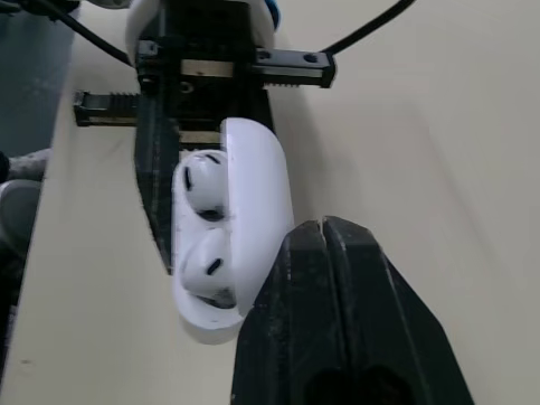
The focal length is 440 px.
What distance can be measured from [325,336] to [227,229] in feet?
0.122

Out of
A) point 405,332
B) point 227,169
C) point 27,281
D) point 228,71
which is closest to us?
point 405,332

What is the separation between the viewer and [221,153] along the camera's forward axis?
102mm

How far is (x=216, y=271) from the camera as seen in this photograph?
8.8 cm

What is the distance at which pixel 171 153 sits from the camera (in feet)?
0.450

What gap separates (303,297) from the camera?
6.7 centimetres

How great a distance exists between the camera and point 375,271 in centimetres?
7.1

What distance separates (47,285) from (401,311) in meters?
0.222

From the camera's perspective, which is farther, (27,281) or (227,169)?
(27,281)

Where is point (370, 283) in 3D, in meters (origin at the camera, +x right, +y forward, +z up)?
(0.016, 0.069, -0.013)

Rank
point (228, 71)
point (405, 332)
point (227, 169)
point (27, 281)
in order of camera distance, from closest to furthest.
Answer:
point (405, 332), point (227, 169), point (228, 71), point (27, 281)

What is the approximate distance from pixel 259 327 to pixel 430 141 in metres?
0.232

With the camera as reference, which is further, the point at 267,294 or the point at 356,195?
the point at 356,195

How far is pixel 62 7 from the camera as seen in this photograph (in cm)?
27.4

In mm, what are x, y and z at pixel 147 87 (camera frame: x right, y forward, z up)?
(-43, 153, 40)

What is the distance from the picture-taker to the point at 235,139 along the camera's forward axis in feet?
0.337

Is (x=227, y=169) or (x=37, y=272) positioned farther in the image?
(x=37, y=272)

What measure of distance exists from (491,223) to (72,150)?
258mm

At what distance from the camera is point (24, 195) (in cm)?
39.3

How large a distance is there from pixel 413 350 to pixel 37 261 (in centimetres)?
23.7

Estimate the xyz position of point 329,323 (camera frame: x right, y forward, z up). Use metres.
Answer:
(0.009, 0.063, -0.018)

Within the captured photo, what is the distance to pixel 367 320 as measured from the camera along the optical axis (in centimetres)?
6.3
